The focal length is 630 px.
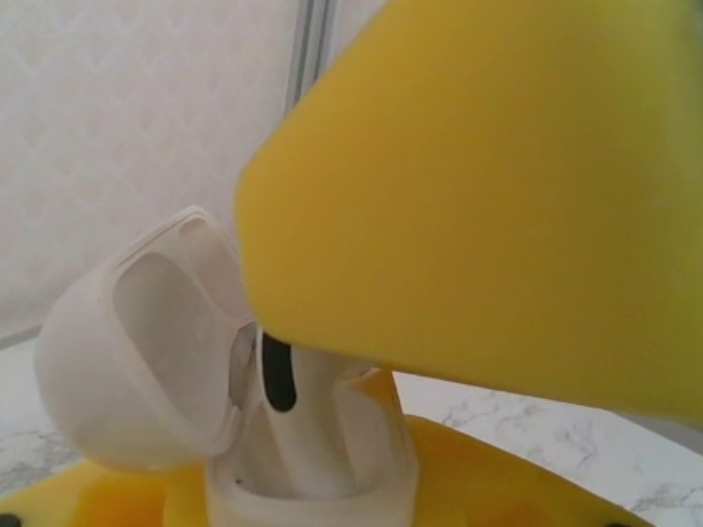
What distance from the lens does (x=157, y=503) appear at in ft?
0.21

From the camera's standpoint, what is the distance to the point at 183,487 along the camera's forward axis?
2.53 inches

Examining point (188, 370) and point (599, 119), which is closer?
point (599, 119)

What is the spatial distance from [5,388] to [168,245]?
1.713 ft

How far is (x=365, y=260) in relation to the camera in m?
0.04

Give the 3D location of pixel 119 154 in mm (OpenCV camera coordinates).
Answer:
(-241, -113, 634)

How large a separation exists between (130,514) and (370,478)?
0.089 feet

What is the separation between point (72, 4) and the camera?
20.67 inches

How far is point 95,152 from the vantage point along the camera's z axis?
608mm

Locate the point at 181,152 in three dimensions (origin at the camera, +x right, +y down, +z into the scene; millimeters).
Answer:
(-196, -127, 711)

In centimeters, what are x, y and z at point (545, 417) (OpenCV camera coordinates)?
(18.8, 15.0, 62.9)

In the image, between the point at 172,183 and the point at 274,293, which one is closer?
the point at 274,293

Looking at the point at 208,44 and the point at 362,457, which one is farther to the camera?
the point at 208,44

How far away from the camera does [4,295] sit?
0.58 m

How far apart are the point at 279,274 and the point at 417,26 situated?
0.065 feet

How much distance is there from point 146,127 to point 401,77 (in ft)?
2.18

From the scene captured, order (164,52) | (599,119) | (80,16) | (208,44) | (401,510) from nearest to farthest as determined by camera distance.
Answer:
(599,119) → (401,510) → (80,16) → (164,52) → (208,44)

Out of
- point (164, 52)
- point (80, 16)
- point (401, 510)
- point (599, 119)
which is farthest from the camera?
point (164, 52)

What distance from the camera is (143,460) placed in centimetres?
5.9

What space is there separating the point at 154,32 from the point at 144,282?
61.7 centimetres

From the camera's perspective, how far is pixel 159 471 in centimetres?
6.3

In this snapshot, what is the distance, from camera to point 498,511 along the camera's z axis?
7.0 cm

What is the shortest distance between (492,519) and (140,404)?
0.133ft
